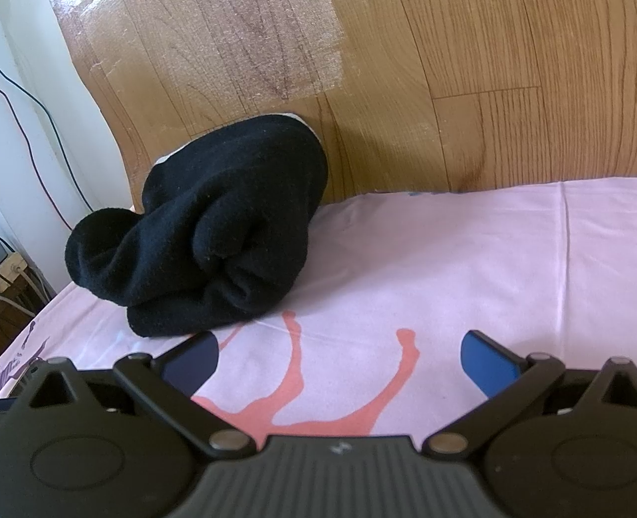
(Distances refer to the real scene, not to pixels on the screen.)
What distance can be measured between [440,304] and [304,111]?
159 millimetres

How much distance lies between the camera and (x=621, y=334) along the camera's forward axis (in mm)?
129

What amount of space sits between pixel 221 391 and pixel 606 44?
29.3 centimetres

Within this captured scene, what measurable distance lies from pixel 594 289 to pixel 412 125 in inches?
5.84

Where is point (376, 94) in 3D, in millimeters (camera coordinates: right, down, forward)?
(35, -105, 217)

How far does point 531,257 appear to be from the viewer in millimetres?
198

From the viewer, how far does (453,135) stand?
211mm

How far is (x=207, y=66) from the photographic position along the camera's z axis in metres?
0.253

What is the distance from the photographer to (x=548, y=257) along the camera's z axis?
0.191 metres

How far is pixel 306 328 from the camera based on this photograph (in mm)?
221

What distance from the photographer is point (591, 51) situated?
0.449 feet

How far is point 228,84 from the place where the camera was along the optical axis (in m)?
0.257

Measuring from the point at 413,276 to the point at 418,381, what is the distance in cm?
8.1

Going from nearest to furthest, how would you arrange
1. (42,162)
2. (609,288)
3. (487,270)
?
(609,288)
(487,270)
(42,162)

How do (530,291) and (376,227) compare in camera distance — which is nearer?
(530,291)

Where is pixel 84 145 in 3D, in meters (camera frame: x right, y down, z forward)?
(-0.306, -0.146, 0.394)

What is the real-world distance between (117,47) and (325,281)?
0.965ft

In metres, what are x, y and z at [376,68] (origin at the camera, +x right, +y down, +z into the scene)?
(0.034, -0.118, 0.205)

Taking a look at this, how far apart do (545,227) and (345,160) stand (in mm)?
147

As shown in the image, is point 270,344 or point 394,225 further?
point 394,225

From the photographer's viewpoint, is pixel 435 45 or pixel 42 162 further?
pixel 42 162

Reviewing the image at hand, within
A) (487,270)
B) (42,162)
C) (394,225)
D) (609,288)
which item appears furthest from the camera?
(42,162)

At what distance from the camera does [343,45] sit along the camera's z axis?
8.05 inches
